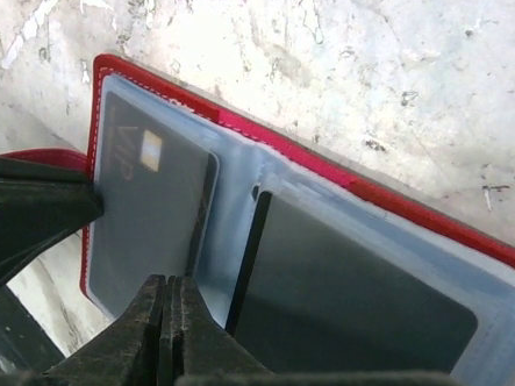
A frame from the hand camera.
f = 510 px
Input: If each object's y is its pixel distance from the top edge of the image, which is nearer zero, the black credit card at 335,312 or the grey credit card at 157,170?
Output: the grey credit card
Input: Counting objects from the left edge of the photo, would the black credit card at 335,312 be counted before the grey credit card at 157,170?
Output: no
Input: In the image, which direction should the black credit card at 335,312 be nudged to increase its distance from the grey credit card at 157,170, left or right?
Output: right
